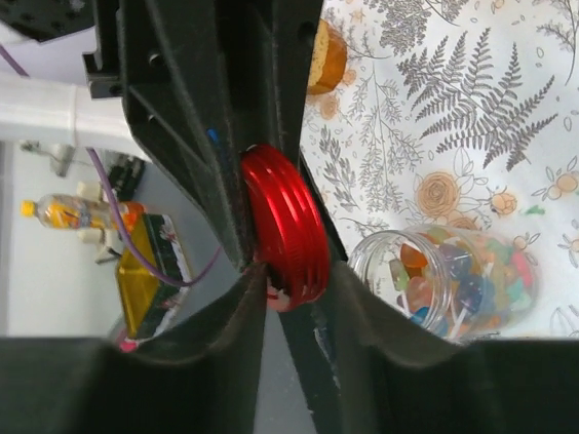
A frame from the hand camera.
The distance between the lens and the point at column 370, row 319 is 8.9 cm.
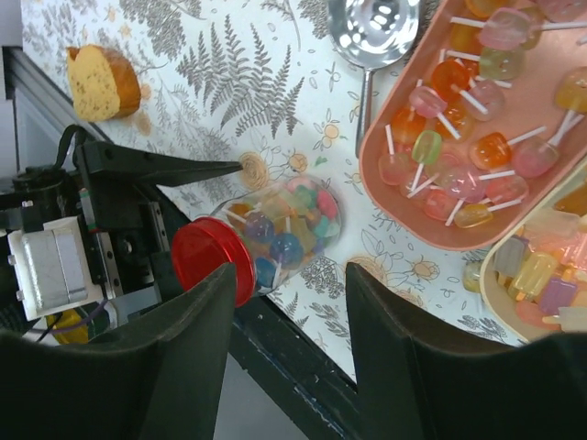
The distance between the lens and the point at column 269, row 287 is 24.9 cm.
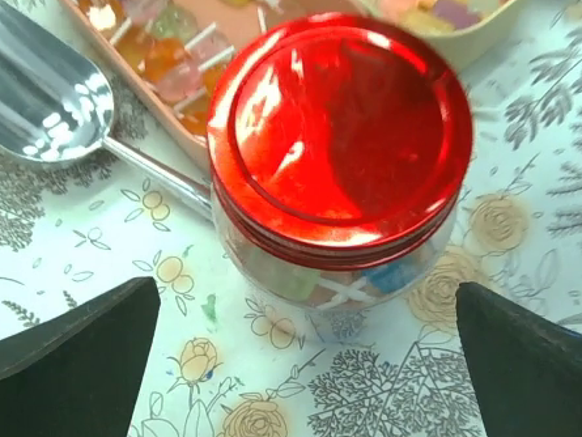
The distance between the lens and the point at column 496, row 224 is 24.2 cm.
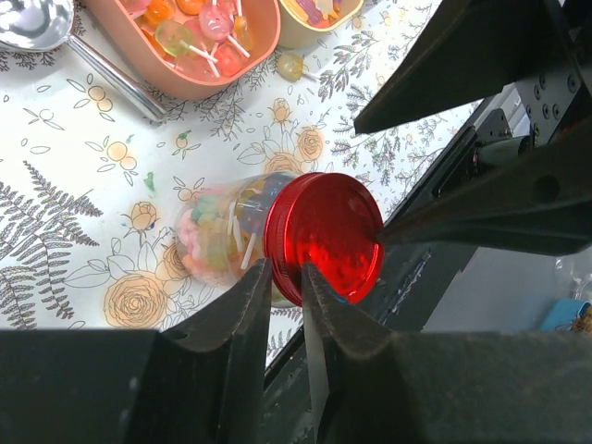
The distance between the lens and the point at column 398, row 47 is 38.5 cm.
